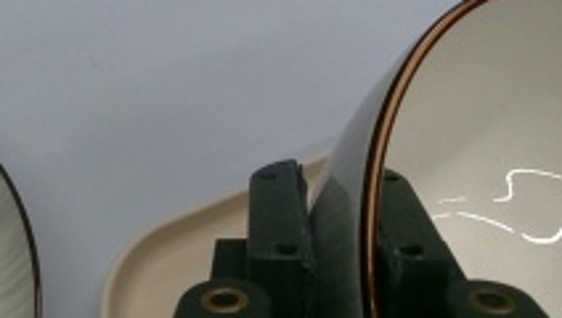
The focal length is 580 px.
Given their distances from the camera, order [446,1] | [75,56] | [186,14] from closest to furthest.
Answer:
[75,56]
[186,14]
[446,1]

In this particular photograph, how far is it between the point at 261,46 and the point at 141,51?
0.055 meters

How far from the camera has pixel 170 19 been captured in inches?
10.31

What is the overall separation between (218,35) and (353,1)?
7.9cm

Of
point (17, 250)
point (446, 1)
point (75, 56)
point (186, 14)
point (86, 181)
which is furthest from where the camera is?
point (446, 1)

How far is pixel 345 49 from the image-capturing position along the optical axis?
11.04 inches

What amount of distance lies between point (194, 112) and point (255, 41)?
2.03 inches

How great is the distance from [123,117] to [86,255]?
0.195 feet

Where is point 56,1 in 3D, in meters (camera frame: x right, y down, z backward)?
(-0.098, -0.069, -0.250)

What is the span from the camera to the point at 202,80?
0.249 metres

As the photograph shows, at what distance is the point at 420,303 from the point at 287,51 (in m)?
0.209

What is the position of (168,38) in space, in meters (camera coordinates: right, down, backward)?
(-0.050, -0.053, -0.256)

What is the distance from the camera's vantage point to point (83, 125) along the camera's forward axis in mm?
222

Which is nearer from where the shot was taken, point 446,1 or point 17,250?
point 17,250

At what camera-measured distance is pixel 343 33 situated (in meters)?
0.286

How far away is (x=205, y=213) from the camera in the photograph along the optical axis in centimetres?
20.5

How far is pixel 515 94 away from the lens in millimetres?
113

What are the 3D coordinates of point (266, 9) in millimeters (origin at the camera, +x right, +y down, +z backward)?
(-7, -72, -281)

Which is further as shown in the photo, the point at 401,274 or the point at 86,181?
the point at 86,181

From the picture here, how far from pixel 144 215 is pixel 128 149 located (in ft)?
0.095

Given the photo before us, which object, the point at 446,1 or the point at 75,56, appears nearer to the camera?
the point at 75,56

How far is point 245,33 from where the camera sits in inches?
10.59

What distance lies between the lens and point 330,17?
11.38 inches
